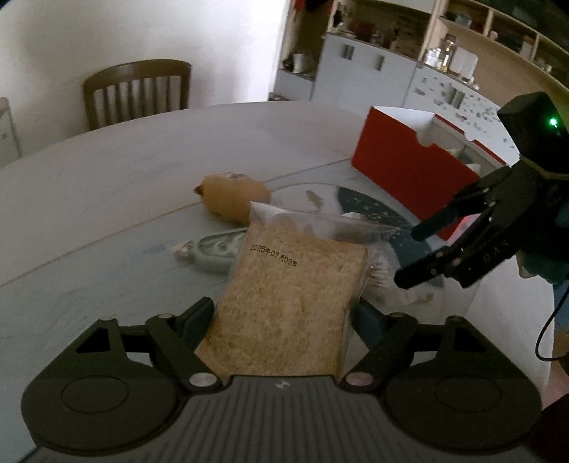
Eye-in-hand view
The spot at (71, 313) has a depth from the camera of 17 centimeters.
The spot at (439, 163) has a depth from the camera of 31 centimeters.
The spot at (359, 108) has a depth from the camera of 221 centimeters.
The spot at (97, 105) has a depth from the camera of 79 centimeters.
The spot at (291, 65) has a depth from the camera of 269 centimeters.
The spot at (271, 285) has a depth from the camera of 15 centimeters.
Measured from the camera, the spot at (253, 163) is 38 centimeters away.
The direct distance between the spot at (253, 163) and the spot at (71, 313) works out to 31 centimeters.
